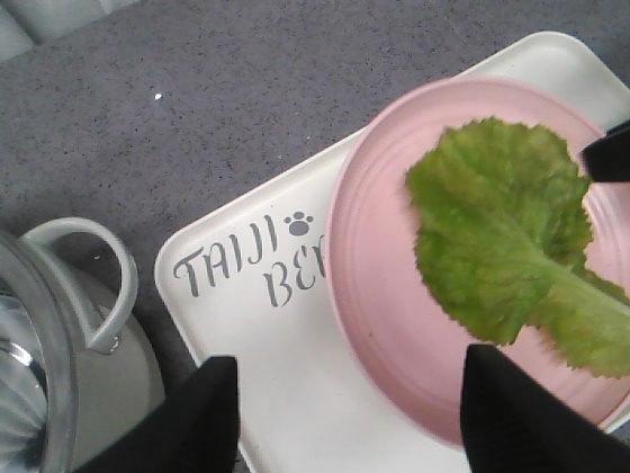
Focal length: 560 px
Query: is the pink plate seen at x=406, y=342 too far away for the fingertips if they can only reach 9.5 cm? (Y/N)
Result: Y.
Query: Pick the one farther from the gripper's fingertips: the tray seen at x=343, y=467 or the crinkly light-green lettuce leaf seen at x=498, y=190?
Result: The tray.
